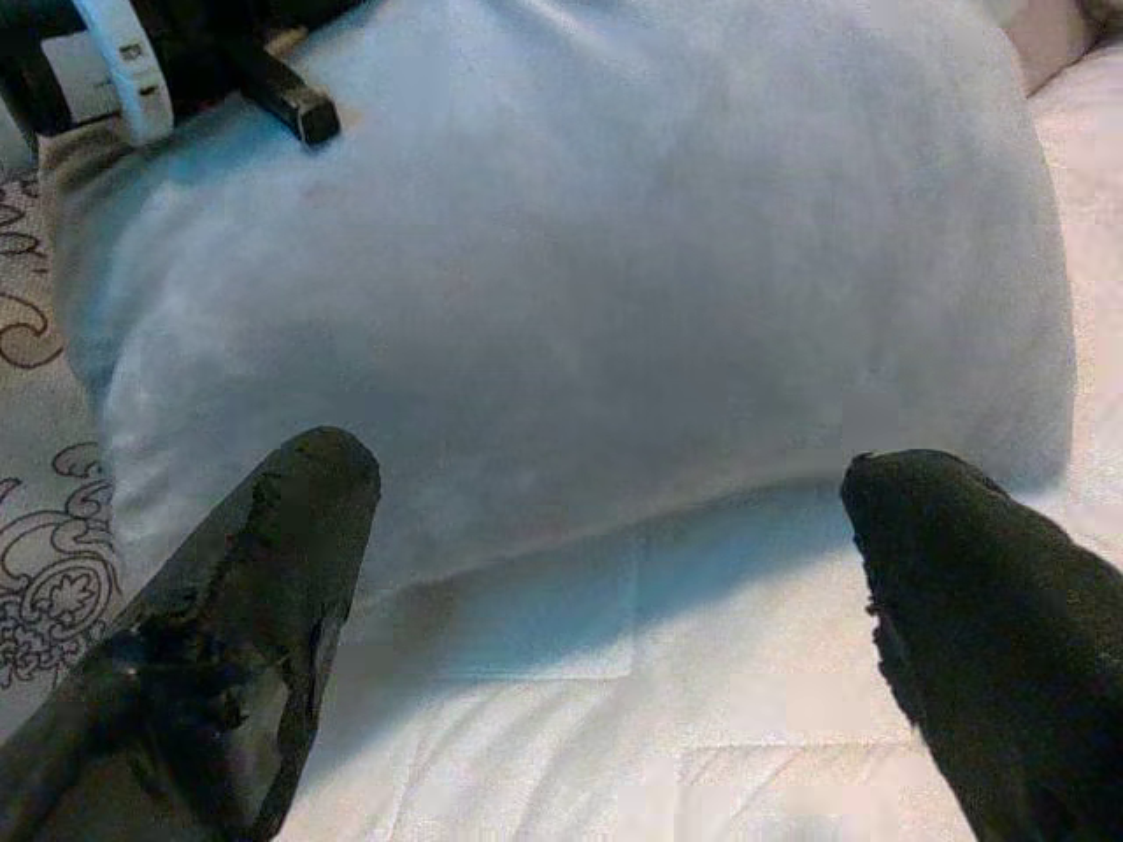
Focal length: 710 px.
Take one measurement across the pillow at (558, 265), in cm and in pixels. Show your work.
Actual size ≈ 33.3 cm
Edges: (69, 348), (1048, 184)
Apparent size = sqrt((1048 - 69)^2 + (348 - 184)^2) = 993 px
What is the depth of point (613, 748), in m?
0.266
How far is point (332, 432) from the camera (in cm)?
9.7
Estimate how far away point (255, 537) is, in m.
0.069
